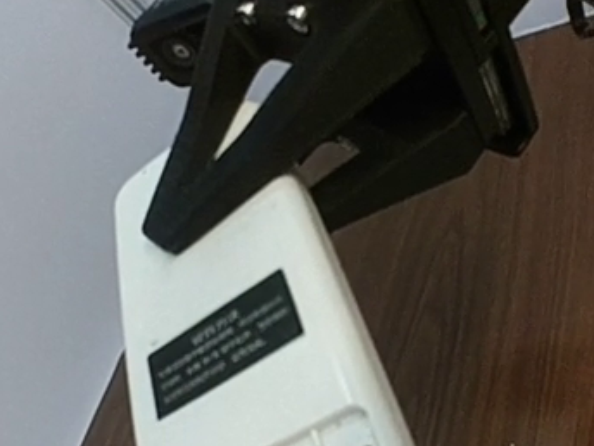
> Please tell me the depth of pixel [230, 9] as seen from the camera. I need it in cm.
Around 14.5 cm.
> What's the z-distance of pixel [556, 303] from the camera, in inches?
13.3 in, roughly.
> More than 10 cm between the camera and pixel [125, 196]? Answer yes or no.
yes
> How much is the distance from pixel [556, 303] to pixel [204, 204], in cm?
Roughly 28.4 cm in a straight line.
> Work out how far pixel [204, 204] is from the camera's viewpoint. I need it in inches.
That's 4.9 in.
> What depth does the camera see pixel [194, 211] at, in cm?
12.6 cm, roughly.
